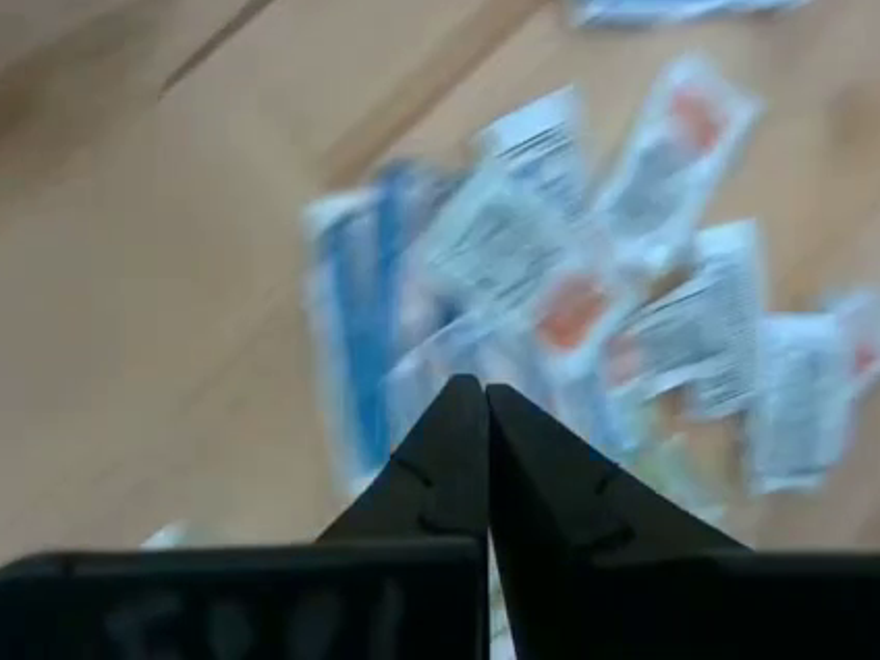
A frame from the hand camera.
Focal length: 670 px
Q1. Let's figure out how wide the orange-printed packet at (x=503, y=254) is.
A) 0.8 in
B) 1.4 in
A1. B)

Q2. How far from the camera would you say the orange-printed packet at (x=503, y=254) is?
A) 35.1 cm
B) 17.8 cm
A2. B)

